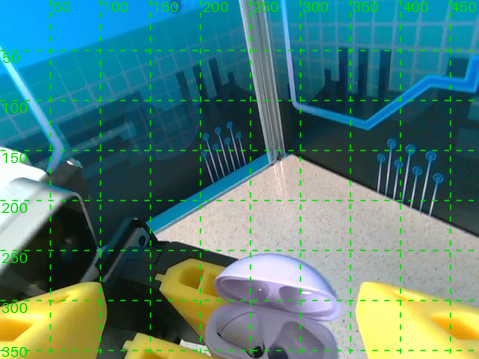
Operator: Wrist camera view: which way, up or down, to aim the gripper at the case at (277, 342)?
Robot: down
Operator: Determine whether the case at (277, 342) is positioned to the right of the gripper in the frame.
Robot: yes
